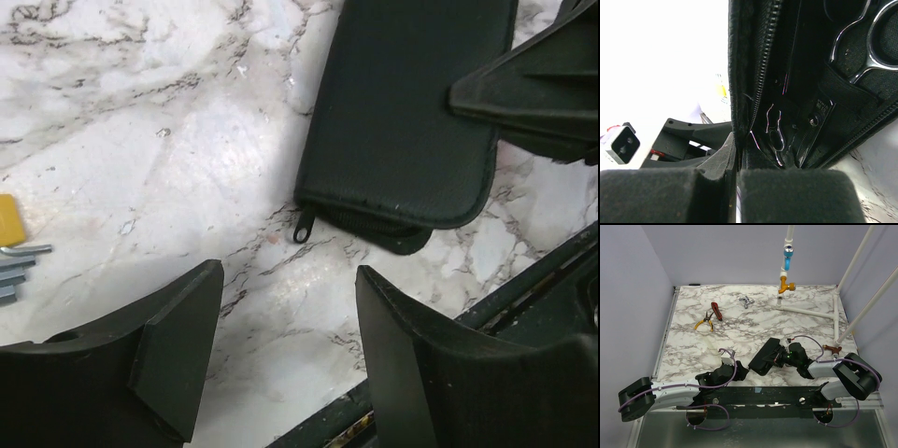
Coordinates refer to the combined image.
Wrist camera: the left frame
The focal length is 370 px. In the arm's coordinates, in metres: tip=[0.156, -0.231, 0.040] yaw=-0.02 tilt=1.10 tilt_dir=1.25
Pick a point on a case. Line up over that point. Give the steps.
Case: pixel (402, 122)
Where the gripper would land: (258, 275)
Error right in the picture: about 0.059 m
Error up in the picture: about 0.074 m
Picture right, in the arm's axes = (cos(yaw), sin(yaw)) = (cos(-0.02), sin(-0.02)) = (1.000, -0.020)
Picture up, in the arm's axes = (-sin(yaw), cos(yaw)) = (0.020, 1.000)
Move = error right * picture right + error up * picture up = 0.059 * (1.000, -0.020) + 0.074 * (0.020, 1.000) = (0.060, 0.073) m
Target = tip + move = (0.156, -0.231) + (0.060, 0.073) = (0.216, -0.158) m
Distance to move = sqrt(0.060^2 + 0.073^2) = 0.094 m
Lined up to begin with (within 0.02 m)? 0.094 >= 0.02, so no
